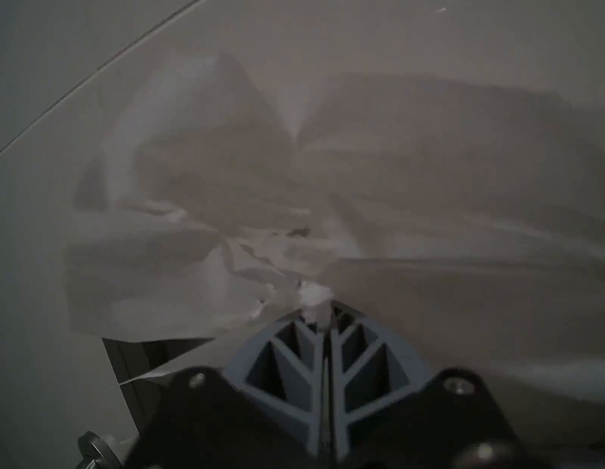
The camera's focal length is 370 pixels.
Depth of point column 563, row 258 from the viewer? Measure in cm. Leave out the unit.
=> 12.0
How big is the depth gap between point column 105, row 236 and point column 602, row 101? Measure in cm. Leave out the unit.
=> 16.1
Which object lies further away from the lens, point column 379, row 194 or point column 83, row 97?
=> point column 83, row 97
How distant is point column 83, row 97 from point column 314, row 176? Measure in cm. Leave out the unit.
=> 19.4
